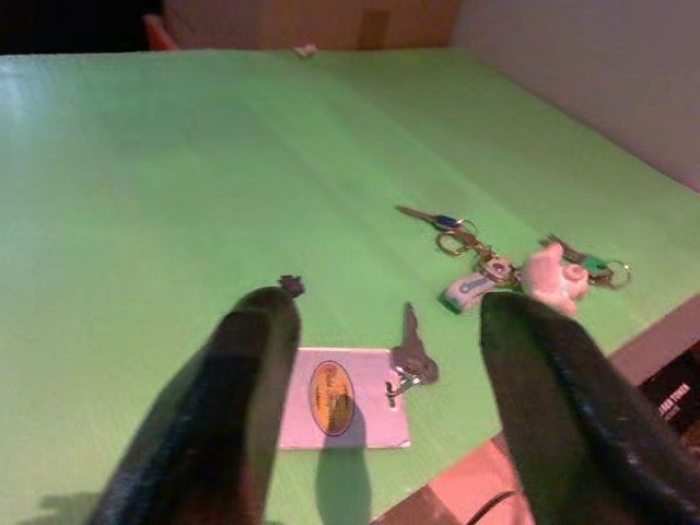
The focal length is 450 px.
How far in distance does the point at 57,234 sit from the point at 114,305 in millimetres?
67

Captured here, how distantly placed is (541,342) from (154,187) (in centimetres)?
28.4

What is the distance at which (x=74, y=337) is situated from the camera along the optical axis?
206mm

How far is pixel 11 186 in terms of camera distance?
0.27 meters

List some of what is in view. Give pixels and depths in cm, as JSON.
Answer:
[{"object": "white card tag", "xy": [345, 397], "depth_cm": 20.5}, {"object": "blue-headed key", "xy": [443, 222], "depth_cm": 31.8}]

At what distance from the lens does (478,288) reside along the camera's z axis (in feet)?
0.88

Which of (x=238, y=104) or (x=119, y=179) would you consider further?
(x=238, y=104)

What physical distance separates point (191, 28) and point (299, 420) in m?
0.61

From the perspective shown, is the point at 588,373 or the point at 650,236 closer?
the point at 588,373

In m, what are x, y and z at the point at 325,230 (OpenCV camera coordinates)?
(-0.021, -0.024, 0.295)

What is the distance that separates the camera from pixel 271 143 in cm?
36.1

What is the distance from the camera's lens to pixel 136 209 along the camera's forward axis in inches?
10.86

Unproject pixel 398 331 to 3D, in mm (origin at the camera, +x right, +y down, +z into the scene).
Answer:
(23, 37, 244)

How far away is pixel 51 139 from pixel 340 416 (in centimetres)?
28.7

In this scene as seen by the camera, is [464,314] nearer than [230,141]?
Yes

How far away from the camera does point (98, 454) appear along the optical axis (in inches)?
6.81

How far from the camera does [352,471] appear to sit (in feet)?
0.60

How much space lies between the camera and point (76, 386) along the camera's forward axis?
19.0 centimetres
